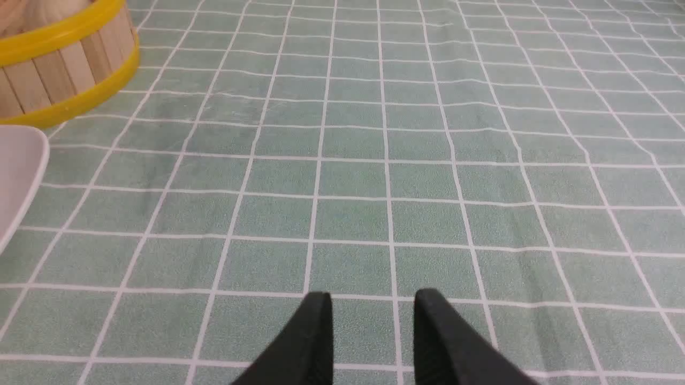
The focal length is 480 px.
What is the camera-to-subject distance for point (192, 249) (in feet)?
0.919

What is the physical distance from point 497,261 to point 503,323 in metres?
0.043

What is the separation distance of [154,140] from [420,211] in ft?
0.655

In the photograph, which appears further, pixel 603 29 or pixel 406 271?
pixel 603 29

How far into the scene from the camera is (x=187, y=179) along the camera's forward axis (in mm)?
325

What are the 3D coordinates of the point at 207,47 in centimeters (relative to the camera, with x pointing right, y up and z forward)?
(-13.9, 14.8, 46.7)

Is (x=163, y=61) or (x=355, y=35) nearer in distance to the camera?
(x=163, y=61)

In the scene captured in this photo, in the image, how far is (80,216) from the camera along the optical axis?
0.970 feet

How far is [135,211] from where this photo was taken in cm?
30.2

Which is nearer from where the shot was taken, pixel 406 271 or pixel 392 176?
pixel 406 271

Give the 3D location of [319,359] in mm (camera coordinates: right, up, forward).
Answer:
(-6, -30, 91)

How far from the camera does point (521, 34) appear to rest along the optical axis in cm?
51.4

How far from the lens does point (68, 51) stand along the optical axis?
35.0 cm

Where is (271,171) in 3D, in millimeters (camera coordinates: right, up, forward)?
(-56, 20, 334)

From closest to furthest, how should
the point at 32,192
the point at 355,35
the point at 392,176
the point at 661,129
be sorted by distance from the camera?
the point at 32,192, the point at 392,176, the point at 661,129, the point at 355,35

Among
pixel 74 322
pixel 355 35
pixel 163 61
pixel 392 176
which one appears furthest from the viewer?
pixel 355 35

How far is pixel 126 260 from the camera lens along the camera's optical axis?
0.893 feet

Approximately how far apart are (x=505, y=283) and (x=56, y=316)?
235 mm

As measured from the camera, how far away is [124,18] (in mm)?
406

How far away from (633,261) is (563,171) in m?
0.084

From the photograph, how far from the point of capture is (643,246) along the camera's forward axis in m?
0.294

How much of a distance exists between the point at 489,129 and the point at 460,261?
14.3cm

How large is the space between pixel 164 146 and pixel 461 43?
1.012 feet
